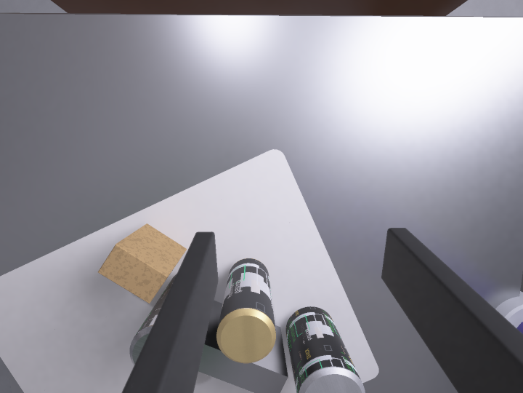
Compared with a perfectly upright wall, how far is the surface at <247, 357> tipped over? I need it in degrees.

~90°

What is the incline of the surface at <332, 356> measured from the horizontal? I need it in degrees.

~90°

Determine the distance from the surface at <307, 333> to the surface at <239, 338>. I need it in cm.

~11 cm

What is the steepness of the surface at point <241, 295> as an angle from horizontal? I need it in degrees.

~90°

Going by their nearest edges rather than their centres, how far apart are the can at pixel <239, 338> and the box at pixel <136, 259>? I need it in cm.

~6 cm

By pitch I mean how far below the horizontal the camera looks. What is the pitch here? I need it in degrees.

~82°

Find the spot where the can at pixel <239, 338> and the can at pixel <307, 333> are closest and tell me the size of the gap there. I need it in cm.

~5 cm

